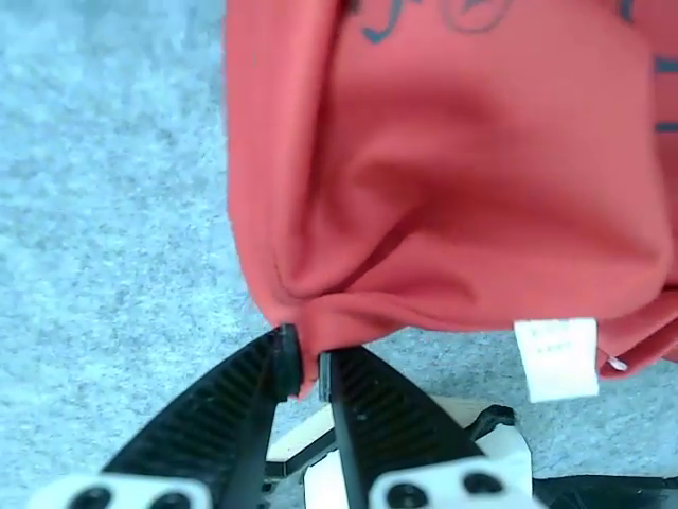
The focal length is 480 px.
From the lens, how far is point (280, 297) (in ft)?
0.431

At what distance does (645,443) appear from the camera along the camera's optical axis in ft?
0.782

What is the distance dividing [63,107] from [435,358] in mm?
146

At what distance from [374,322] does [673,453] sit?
223 mm

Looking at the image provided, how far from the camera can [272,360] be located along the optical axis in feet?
0.381

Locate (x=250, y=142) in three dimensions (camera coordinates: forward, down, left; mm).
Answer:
(116, -26, 18)

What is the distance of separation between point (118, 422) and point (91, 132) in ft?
0.383

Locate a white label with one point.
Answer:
(555, 358)

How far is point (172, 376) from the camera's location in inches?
6.81

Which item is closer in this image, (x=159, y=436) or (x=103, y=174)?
(x=159, y=436)

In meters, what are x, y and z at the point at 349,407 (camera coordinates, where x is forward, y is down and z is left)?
(0.098, 0.032, -0.004)

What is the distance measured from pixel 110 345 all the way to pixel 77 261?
0.035 meters

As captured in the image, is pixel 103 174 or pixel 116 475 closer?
pixel 116 475

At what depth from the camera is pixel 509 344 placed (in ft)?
0.601

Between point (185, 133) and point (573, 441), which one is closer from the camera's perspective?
point (185, 133)

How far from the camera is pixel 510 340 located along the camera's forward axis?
0.182m

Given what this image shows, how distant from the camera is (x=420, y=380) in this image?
19.0cm

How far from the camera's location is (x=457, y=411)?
20.7 cm
